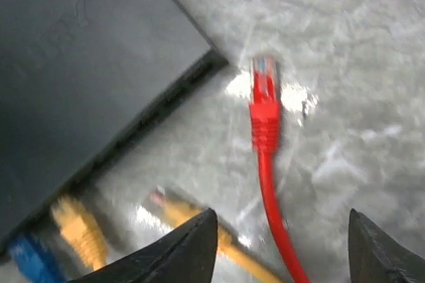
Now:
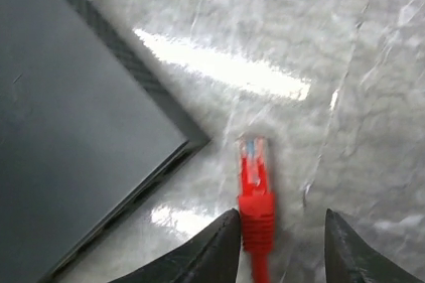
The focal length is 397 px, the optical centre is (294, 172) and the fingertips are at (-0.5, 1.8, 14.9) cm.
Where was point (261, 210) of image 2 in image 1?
[268, 116]
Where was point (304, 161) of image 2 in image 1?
[305, 80]
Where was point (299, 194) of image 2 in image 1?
[300, 107]
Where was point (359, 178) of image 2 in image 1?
[350, 95]
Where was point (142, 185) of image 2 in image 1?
[170, 89]
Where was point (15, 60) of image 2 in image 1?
out of view
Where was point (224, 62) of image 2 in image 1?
[242, 0]
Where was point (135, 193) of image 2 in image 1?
[165, 96]
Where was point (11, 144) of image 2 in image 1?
[69, 51]
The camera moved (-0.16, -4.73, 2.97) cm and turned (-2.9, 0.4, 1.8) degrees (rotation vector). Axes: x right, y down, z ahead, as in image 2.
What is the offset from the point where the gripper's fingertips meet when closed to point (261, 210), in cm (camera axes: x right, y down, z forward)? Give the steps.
In image 1: (268, 116)
Lens distortion: small
Corrected for the turn = (268, 116) rotated by (2.9, -0.4, -1.8) degrees = (263, 96)
Shift in y = 96 - 210 = -114 px
Pixels from centre = 96 - 172 = -76 px
Depth = (focal length * move down - pixels from centre * move ahead) / shift = (397 * (-4.73) - (-76) * 2.97) / (-114) = (-1877.81 - (-225.72)) / (-114) = -1652.09 / (-114) = 14.5 cm
Right of the camera = (x - centre x) * depth / focal length = (261 - 294) * 14.5 / 397 = -1.2 cm
Down from the camera = (y - centre y) * depth / focal length = (210 - 172) * 14.5 / 397 = 1.4 cm
Offset = (right, down, depth) - fingertips = (-1.2, 1.4, 14.5) - (-0.5, 1.8, 14.9) = (-0.7, -0.4, -0.4) cm
If I closed now, would that point be between the fingertips? yes
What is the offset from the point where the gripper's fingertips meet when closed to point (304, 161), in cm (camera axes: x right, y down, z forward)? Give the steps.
In image 1: (305, 80)
Lens distortion: small
Corrected for the turn = (305, 80) rotated by (2.9, -0.4, -1.8) degrees = (299, 58)
Shift in y = 58 - 161 = -103 px
Pixels from centre = 58 - 172 = -114 px
Depth = (focal length * move down - pixels from centre * move ahead) / shift = (397 * (-4.73) - (-114) * 2.97) / (-103) = (-1877.81 - (-338.58)) / (-103) = -1539.23 / (-103) = 14.9 cm
Right of the camera = (x - centre x) * depth / focal length = (304 - 294) * 14.9 / 397 = 0.4 cm
Down from the camera = (y - centre y) * depth / focal length = (161 - 172) * 14.9 / 397 = -0.4 cm
Offset = (right, down, depth) - fingertips = (0.4, -0.4, 14.9) - (-0.5, 1.8, 14.9) = (0.9, -2.2, 0.0) cm
If I closed now, would that point be between the fingertips? no
